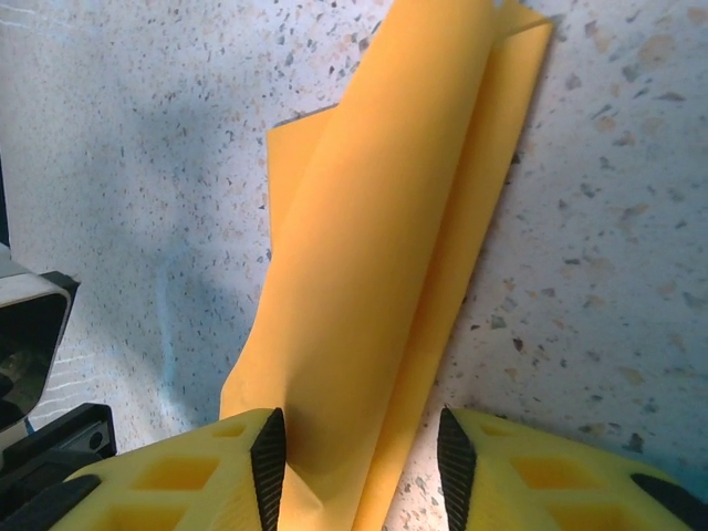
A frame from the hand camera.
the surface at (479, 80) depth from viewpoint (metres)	0.077
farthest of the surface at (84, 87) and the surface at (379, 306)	surface at (84, 87)
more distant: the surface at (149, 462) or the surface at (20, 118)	surface at (20, 118)
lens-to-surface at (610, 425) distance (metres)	0.074
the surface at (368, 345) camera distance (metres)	0.088
